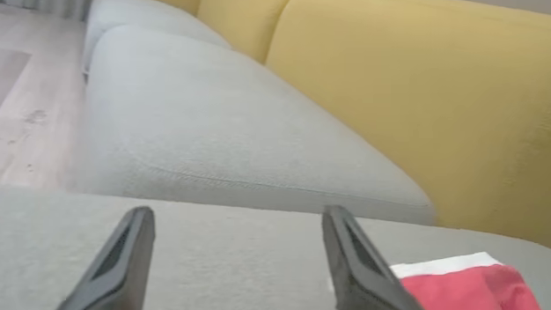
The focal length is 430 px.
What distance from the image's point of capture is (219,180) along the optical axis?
572mm

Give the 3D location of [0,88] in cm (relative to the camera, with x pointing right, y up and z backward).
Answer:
(-99.2, 24.3, -147.9)

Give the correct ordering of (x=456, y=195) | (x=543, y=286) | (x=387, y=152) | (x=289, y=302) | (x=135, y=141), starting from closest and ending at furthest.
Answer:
1. (x=289, y=302)
2. (x=543, y=286)
3. (x=135, y=141)
4. (x=456, y=195)
5. (x=387, y=152)

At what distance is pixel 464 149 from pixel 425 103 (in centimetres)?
14.0

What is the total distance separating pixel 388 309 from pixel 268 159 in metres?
0.560

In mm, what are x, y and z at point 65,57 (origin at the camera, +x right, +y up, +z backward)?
(-1059, 493, -2118)

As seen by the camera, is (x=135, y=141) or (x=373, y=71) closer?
(x=135, y=141)

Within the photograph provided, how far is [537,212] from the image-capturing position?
2.491ft

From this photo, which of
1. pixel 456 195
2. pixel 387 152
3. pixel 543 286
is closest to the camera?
pixel 543 286

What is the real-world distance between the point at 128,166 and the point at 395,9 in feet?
2.597

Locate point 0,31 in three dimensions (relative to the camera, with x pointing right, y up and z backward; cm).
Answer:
(-146.1, 66.3, -219.4)

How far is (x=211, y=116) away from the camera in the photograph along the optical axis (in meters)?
0.697

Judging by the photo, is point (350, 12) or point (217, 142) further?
point (350, 12)

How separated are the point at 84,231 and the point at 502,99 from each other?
2.300 ft

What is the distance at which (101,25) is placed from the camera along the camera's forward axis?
5.320ft

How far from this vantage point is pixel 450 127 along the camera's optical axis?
831 millimetres

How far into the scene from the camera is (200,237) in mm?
329

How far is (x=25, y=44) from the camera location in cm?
209.3

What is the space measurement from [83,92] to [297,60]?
0.913 meters

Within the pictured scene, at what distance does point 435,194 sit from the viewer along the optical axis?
826 millimetres

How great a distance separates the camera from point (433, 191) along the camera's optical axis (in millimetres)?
830

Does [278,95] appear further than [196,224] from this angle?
Yes

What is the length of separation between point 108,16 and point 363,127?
1.166 metres
